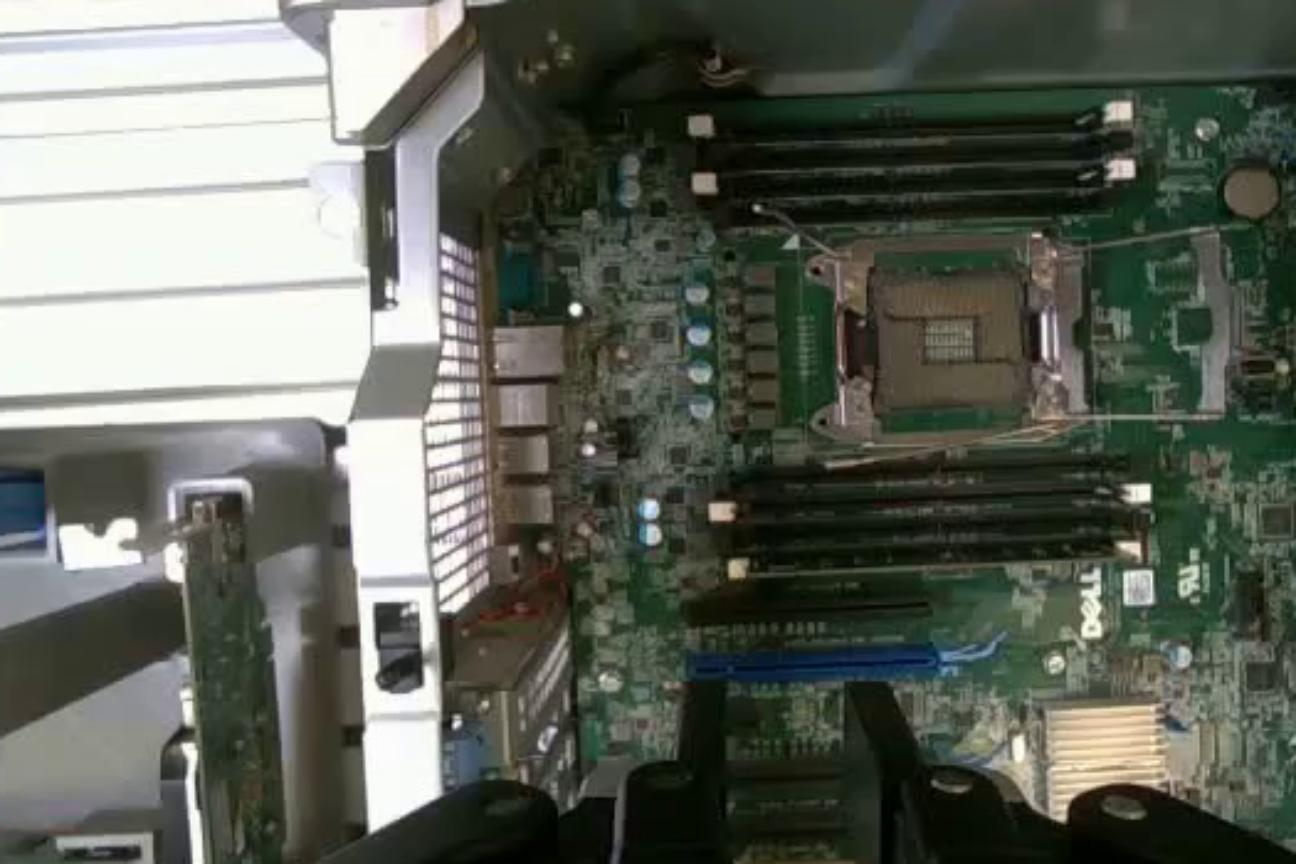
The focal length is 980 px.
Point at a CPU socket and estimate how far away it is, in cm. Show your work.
Pixel: (954, 324)
Endpoints: (835, 343), (1067, 336)
Span in pixels = √((1067 - 835)² + (343 - 336)²) = 232 px
Physical span ≈ 8.3 cm
Depth = focal length × physical span / span in pixels = 980 × 8.3 / 232 = 35.1 cm
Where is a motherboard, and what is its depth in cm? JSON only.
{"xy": [926, 393], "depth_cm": 35.4}
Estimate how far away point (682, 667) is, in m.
0.359
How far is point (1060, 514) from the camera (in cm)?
35.1
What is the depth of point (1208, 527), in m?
0.357
